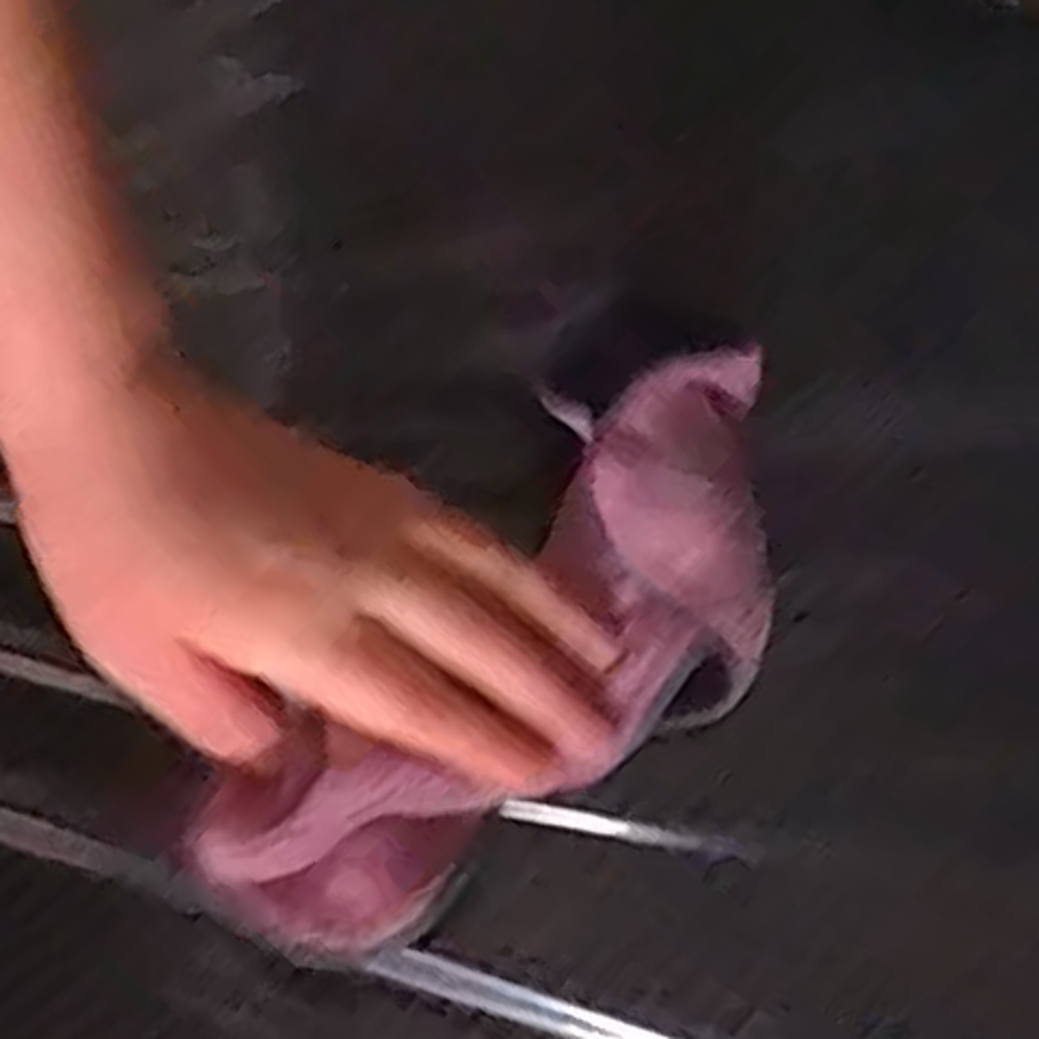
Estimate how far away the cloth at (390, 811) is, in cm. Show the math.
Endpoints: (760, 349), (267, 934)
Physical span ≈ 20.3 cm
Span in pixels = √((760 − 267)² + (934 − 349)²) = 765 px
Focal length ≈ 1290 px
Distance from the camera = focal length × physical span / span in pixels = 1290 × 20.3 / 765 = 34.2 cm
